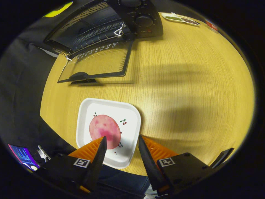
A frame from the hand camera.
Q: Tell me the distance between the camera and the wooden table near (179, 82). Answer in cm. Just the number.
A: 15.0
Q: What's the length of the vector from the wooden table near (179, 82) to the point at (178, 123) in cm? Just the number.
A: 8.4
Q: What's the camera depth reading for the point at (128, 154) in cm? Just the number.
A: 15.2
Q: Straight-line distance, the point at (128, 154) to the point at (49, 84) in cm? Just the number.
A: 59.8
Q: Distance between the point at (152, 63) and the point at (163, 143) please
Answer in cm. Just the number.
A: 18.2
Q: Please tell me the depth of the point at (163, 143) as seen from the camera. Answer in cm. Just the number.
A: 14.2
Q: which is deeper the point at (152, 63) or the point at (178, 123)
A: point at (152, 63)
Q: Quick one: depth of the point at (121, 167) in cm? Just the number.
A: 12.8
